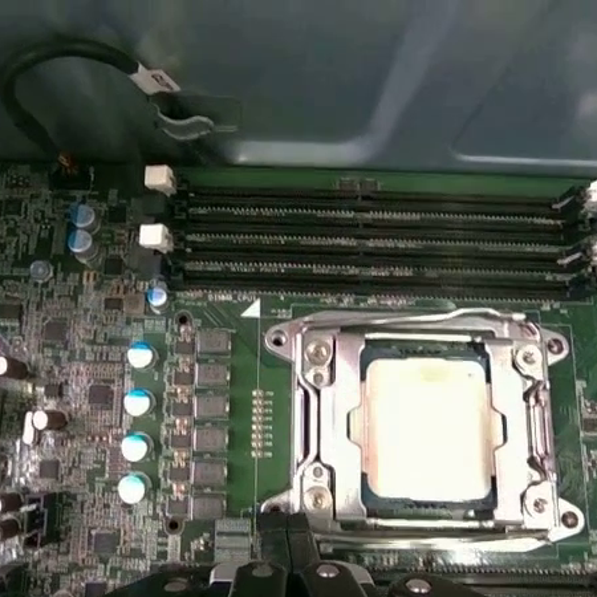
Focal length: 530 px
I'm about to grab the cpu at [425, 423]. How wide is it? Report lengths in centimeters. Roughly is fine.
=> approximately 4 centimeters
